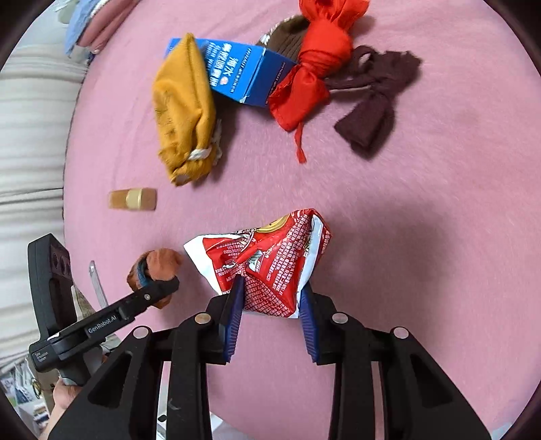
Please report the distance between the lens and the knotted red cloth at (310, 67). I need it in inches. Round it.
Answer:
About 4 inches
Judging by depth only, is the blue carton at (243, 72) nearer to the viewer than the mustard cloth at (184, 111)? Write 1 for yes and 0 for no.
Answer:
1
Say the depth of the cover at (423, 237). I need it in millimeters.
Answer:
About 113 millimeters
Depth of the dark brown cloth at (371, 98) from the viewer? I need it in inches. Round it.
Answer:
About 4 inches
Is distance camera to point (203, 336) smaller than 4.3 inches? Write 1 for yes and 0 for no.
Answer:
1
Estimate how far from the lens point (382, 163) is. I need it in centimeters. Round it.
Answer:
About 12 centimeters
